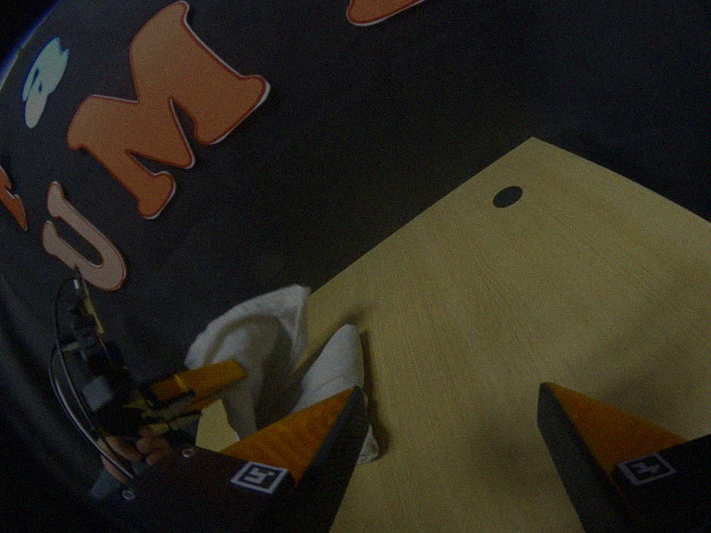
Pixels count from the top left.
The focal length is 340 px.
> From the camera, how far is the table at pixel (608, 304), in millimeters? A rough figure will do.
248 mm
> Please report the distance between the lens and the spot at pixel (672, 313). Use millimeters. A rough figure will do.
187 mm
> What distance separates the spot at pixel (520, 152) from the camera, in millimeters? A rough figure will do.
531 mm
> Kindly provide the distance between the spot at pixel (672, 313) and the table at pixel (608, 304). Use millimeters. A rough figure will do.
69 mm
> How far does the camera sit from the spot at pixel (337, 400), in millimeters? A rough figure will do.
141 mm
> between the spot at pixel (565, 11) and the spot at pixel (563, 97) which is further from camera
the spot at pixel (563, 97)
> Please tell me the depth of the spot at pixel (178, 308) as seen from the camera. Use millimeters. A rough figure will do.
762 mm
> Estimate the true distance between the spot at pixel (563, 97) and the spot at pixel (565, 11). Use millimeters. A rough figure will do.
197 mm
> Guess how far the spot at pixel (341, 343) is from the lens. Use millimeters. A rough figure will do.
456 mm
